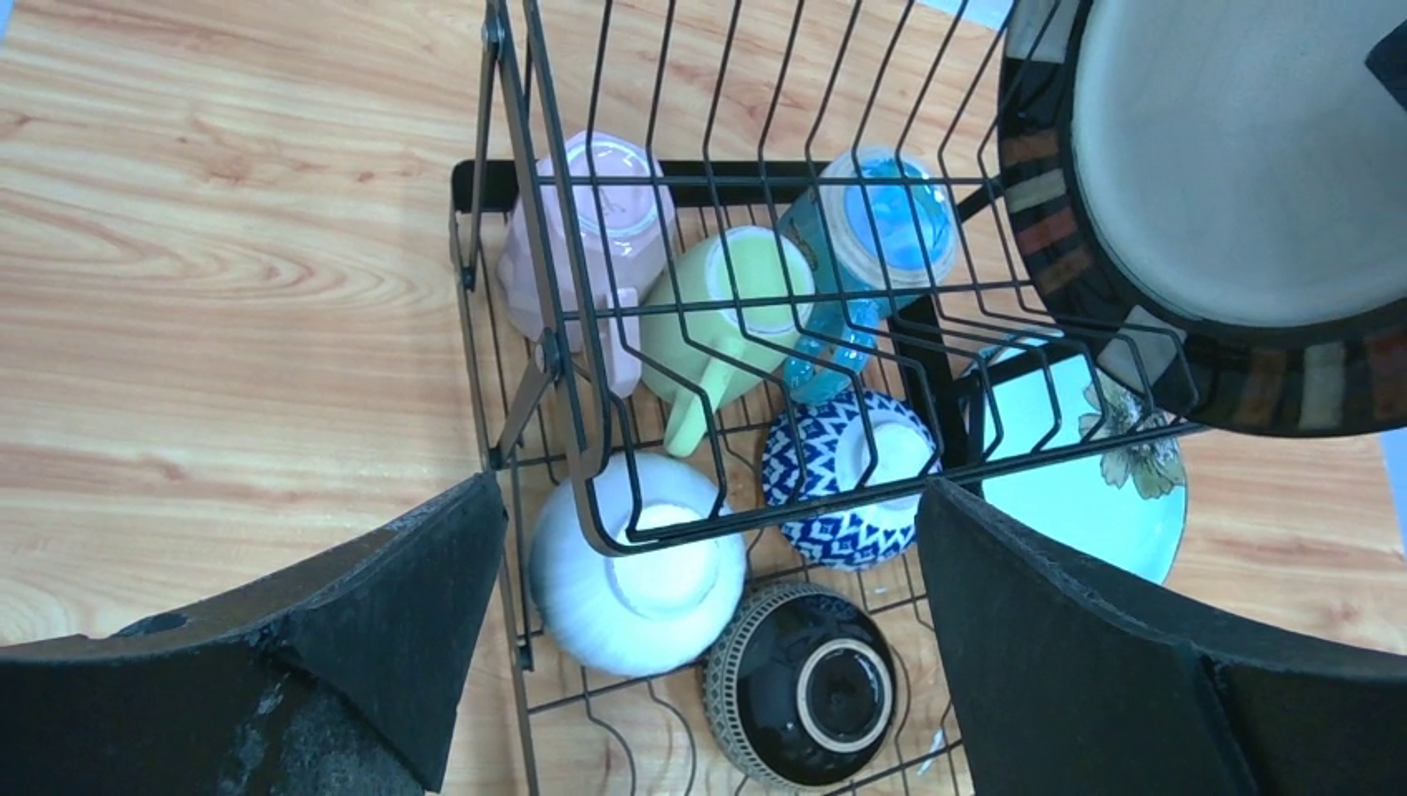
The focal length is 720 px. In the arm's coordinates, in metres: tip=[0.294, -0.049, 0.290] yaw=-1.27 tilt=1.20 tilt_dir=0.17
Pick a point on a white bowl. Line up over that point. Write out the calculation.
White bowl: at (637, 609)
Spot straight below the gripper: (568, 556)
Gap right in the image ≈ 0.031 m
Gap up in the image ≈ -0.023 m
Image right, in the arm's axes = (cos(yaw), sin(yaw)) = (cos(-1.27), sin(-1.27)) = (0.296, -0.955)
Image up, in the arm's axes = (-sin(yaw), cos(yaw)) = (0.955, 0.296)
Move = gap right * image right + gap up * image up = 0.031 * (0.296, -0.955) + (-0.023) * (0.955, 0.296) = (-0.013, -0.036) m
Target = tip + move = (0.294, -0.049) + (-0.013, -0.036) = (0.281, -0.085) m
Distance to move = sqrt((-0.013)^2 + (-0.036)^2) = 0.038 m
Already lined up (within 0.02 m)? 0.038 >= 0.02, so no
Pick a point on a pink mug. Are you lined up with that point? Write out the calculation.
Pink mug: at (628, 232)
Spot straight below the gripper: (568, 556)
Gap right in the image ≈ 0.008 m
Gap up in the image ≈ 0.138 m
Image right, in the arm's axes = (cos(yaw), sin(yaw)) = (cos(-1.27), sin(-1.27)) = (0.296, -0.955)
Image up, in the arm's axes = (-sin(yaw), cos(yaw)) = (0.955, 0.296)
Move = gap right * image right + gap up * image up = 0.008 * (0.296, -0.955) + 0.138 * (0.955, 0.296) = (0.134, 0.033) m
Target = tip + move = (0.294, -0.049) + (0.134, 0.033) = (0.428, -0.016) m
Distance to move = sqrt(0.134^2 + 0.033^2) = 0.138 m
Lined up (within 0.02 m)? 0.138 >= 0.02, so no
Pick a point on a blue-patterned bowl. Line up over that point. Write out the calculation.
Blue-patterned bowl: at (847, 539)
Spot straight below the gripper: (568, 556)
Gap right in the image ≈ 0.158 m
Gap up in the image ≈ 0.017 m
Image right, in the arm's axes = (cos(yaw), sin(yaw)) = (cos(-1.27), sin(-1.27)) = (0.296, -0.955)
Image up, in the arm's axes = (-sin(yaw), cos(yaw)) = (0.955, 0.296)
Move = gap right * image right + gap up * image up = 0.158 * (0.296, -0.955) + 0.017 * (0.955, 0.296) = (0.063, -0.146) m
Target = tip + move = (0.294, -0.049) + (0.063, -0.146) = (0.357, -0.195) m
Distance to move = sqrt(0.063^2 + (-0.146)^2) = 0.159 m
Already lined up (within 0.02 m)? 0.159 >= 0.02, so no
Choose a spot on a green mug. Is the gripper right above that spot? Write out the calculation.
Green mug: at (749, 239)
Spot straight below the gripper: (568, 556)
Gap right in the image ≈ 0.072 m
Gap up in the image ≈ 0.154 m
Image right, in the arm's axes = (cos(yaw), sin(yaw)) = (cos(-1.27), sin(-1.27)) = (0.296, -0.955)
Image up, in the arm's axes = (-sin(yaw), cos(yaw)) = (0.955, 0.296)
Move = gap right * image right + gap up * image up = 0.072 * (0.296, -0.955) + 0.154 * (0.955, 0.296) = (0.168, -0.023) m
Target = tip + move = (0.294, -0.049) + (0.168, -0.023) = (0.462, -0.072) m
Distance to move = sqrt(0.168^2 + (-0.023)^2) = 0.170 m
Lined up (within 0.02 m)? 0.170 >= 0.02, so no
